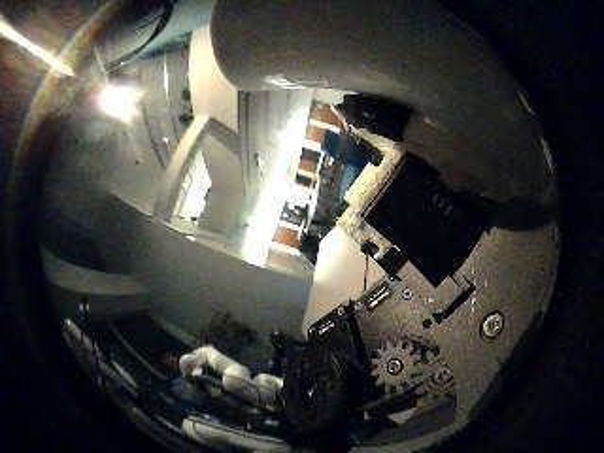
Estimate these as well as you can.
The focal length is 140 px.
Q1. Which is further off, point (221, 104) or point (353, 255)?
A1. point (221, 104)

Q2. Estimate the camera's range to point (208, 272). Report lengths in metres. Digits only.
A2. 2.10

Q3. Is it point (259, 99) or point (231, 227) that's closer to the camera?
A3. point (259, 99)

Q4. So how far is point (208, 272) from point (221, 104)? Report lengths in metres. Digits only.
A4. 3.53

